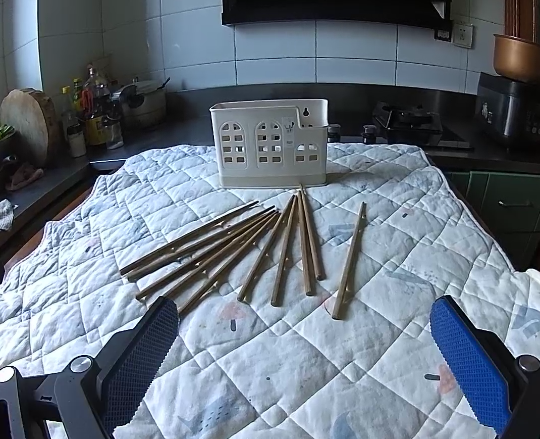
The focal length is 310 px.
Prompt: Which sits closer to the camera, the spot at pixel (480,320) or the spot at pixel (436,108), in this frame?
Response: The spot at pixel (480,320)

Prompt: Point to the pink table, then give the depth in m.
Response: I'd need a view that shows the pink table, and this one doesn't.

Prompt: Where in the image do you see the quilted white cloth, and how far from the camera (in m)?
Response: (282,373), 0.23 metres

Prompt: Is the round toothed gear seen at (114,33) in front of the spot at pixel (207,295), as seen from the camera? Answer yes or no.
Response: This image doesn't seem to have a round toothed gear in it.

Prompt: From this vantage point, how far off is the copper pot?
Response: About 0.63 metres

